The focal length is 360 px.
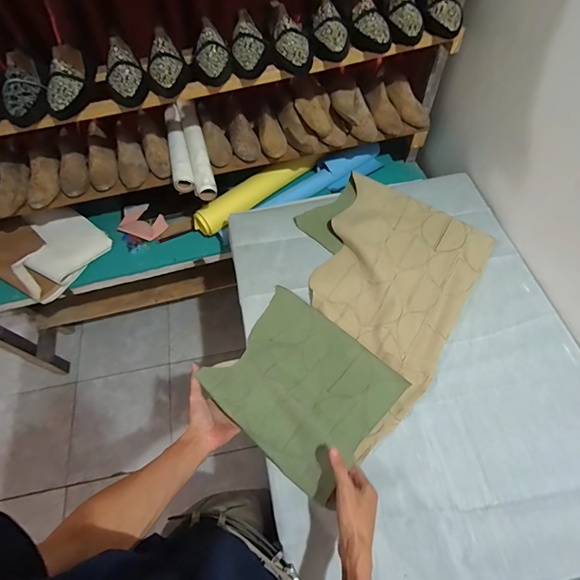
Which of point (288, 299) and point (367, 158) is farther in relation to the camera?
point (367, 158)

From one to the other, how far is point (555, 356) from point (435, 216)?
420mm

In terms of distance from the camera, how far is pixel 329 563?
603mm

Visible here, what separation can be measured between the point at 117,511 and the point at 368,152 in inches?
47.48

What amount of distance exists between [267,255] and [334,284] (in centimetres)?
18.5

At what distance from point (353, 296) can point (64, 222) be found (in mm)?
953

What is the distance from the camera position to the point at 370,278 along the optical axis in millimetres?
861

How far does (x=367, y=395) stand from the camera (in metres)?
0.71

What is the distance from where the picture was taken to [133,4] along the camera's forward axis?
872 mm

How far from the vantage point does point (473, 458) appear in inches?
26.36

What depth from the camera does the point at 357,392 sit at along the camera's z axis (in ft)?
2.35

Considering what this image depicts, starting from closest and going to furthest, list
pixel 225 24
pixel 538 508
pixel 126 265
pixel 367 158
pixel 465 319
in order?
pixel 538 508
pixel 465 319
pixel 225 24
pixel 126 265
pixel 367 158

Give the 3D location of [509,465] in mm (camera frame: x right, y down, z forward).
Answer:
(403, 322, 662)

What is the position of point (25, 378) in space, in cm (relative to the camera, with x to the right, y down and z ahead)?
(-117.5, 39.4, 160.6)

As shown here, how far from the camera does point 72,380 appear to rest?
64.27 inches

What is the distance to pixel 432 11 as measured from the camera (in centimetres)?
81.7

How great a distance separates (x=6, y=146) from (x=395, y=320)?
1.10m

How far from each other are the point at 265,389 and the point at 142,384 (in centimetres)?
109.3

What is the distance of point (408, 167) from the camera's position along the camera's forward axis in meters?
1.27

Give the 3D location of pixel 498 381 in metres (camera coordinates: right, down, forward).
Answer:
(0.429, 0.188, 0.742)

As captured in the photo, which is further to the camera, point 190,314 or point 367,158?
point 190,314

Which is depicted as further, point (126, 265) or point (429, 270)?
point (126, 265)

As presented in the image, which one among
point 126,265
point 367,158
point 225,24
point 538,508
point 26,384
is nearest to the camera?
point 538,508
